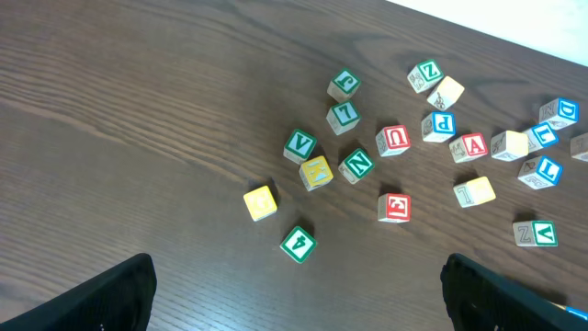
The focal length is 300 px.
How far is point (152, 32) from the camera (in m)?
0.418
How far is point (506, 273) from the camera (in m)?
0.372
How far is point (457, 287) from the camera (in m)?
0.085
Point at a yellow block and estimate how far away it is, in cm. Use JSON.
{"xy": [262, 207], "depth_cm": 33.7}
